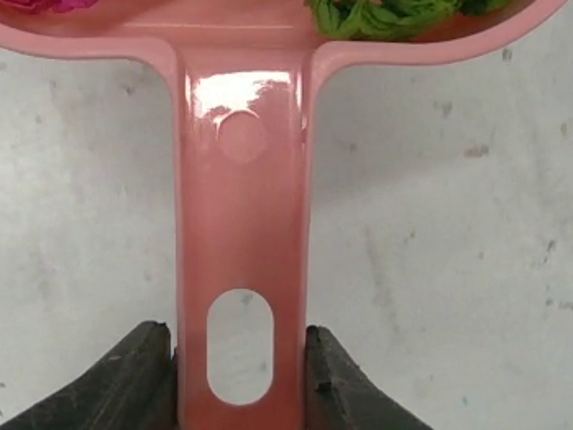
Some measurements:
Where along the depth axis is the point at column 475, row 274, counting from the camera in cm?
31.7

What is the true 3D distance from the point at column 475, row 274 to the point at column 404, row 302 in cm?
3.5

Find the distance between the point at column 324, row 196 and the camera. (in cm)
30.6

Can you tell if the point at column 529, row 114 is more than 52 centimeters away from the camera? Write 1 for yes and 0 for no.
0

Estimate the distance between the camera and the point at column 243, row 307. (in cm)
14.1

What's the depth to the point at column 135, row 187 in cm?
29.3

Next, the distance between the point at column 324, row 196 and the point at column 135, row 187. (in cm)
8.0

